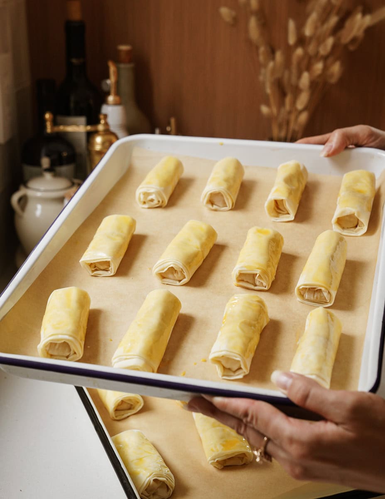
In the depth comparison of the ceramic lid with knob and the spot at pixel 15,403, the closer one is the spot at pixel 15,403.
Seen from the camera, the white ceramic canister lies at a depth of one hundred fifty-one centimetres.
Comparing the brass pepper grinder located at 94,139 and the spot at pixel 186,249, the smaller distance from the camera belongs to the spot at pixel 186,249.
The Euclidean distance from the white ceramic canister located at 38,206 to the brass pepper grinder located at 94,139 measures eighteen centimetres.
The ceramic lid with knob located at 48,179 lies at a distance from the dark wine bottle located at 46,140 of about ten centimetres.
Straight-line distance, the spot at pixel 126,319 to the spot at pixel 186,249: thirteen centimetres.
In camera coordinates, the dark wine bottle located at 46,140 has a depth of one hundred fifty-eight centimetres.
